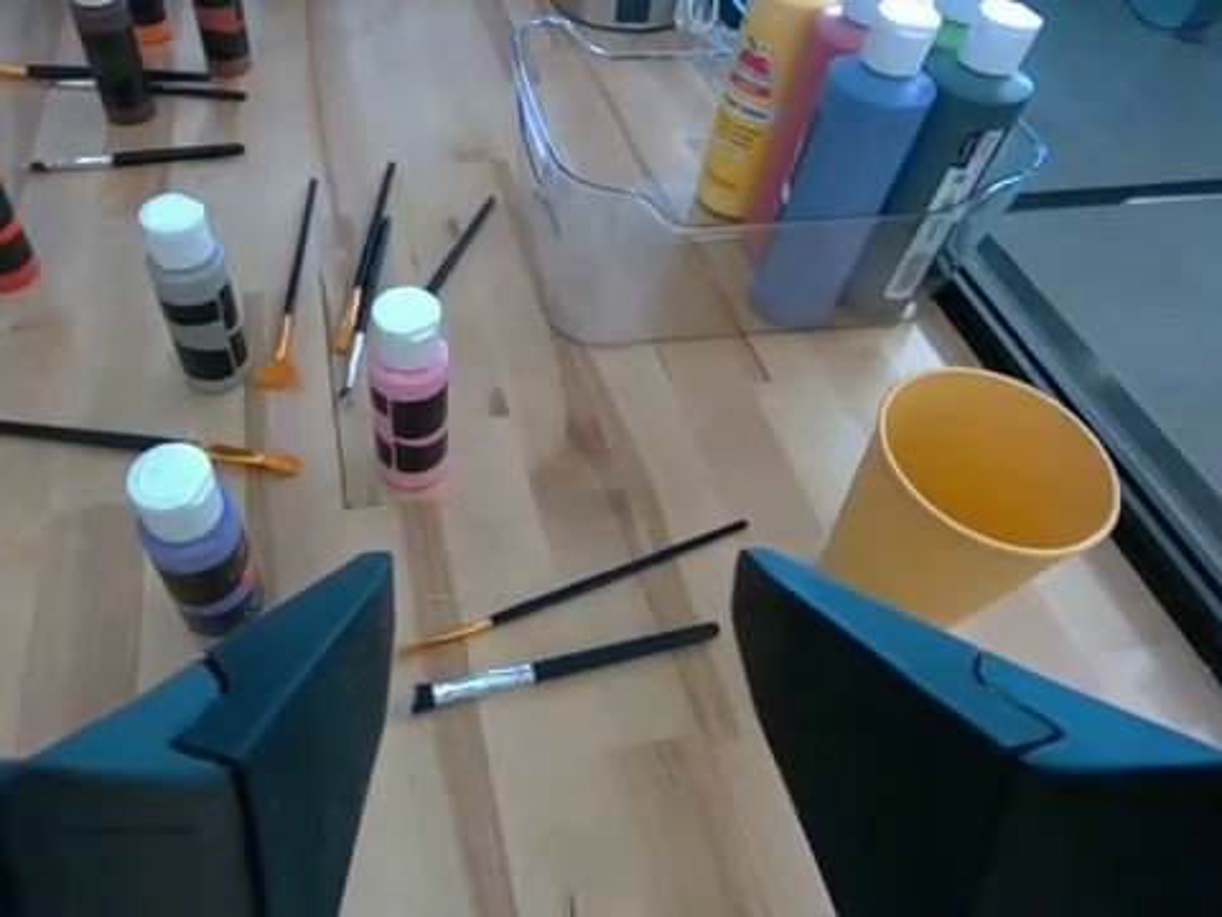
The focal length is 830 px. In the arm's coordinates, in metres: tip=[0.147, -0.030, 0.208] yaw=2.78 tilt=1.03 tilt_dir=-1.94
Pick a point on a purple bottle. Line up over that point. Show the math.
Purple bottle: pixel (189, 526)
Where the gripper would land: (522, 908)
Offset right in the image ≈ -0.110 m
Offset up in the image ≈ 0.094 m
Image right, in the arm's axes = (cos(yaw), sin(yaw)) = (cos(2.78), sin(2.78)) = (-0.935, 0.354)
Image up, in the arm's axes = (-sin(yaw), cos(yaw)) = (-0.354, -0.935)
Move = offset right × image right + offset up × image up = -0.110 × (-0.935, 0.354) + 0.094 × (-0.354, -0.935) = (0.070, -0.127) m
Goal = tip + move = (0.147, -0.030) + (0.070, -0.127) = (0.217, -0.157) m
Distance to move = √(0.070² + (-0.127)²) = 0.145 m
Lined up already (within 0.02 m)? 0.145 ≥ 0.02, so no
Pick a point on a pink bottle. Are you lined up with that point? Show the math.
Pink bottle: pixel (411, 370)
Where the gripper would land: (522, 908)
Offset right in the image ≈ -0.045 m
Offset up in the image ≈ 0.175 m
Image right, in the arm's axes = (cos(yaw), sin(yaw)) = (cos(2.78), sin(2.78)) = (-0.935, 0.354)
Image up, in the arm's axes = (-sin(yaw), cos(yaw)) = (-0.354, -0.935)
Move = offset right × image right + offset up × image up = -0.045 × (-0.935, 0.354) + 0.175 × (-0.354, -0.935) = (-0.020, -0.180) m
Goal = tip + move = (0.147, -0.030) + (-0.020, -0.180) = (0.127, -0.210) m
Distance to move = √((-0.020)² + (-0.180)²) = 0.181 m
Lined up (within 0.02 m)? 0.181 ≥ 0.02, so no
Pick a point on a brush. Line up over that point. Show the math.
Brush: pixel (273, 378)
Where the gripper would land: (522, 908)
Offset right in the image ≈ -0.125 m
Offset up in the image ≈ 0.238 m
Image right, in the arm's axes = (cos(yaw), sin(yaw)) = (cos(2.78), sin(2.78)) = (-0.935, 0.354)
Image up, in the arm's axes = (-sin(yaw), cos(yaw)) = (-0.354, -0.935)
Move = offset right × image right + offset up × image up = -0.125 × (-0.935, 0.354) + 0.238 × (-0.354, -0.935) = (0.033, -0.267) m
Goal = tip + move = (0.147, -0.030) + (0.033, -0.267) = (0.180, -0.297) m
Distance to move = √(0.033² + (-0.267)²) = 0.269 m
Lined up already (within 0.02 m)? 0.269 ≥ 0.02, so no
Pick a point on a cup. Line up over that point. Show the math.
Cup: pixel (981, 497)
Where the gripper would land: (522, 908)
Offset right in the image ≈ 0.185 m
Offset up in the image ≈ 0.139 m
Image right, in the arm's axes = (cos(yaw), sin(yaw)) = (cos(2.78), sin(2.78)) = (-0.935, 0.354)
Image up, in the arm's axes = (-sin(yaw), cos(yaw)) = (-0.354, -0.935)
Move = offset right × image right + offset up × image up = 0.185 × (-0.935, 0.354) + 0.139 × (-0.354, -0.935) = (-0.222, -0.064) m
Goal = tip + move = (0.147, -0.030) + (-0.222, -0.064) = (-0.075, -0.094) m
Distance to move = √((-0.222)² + (-0.064)²) = 0.231 m
Lined up already (within 0.02 m)? 0.231 ≥ 0.02, so no
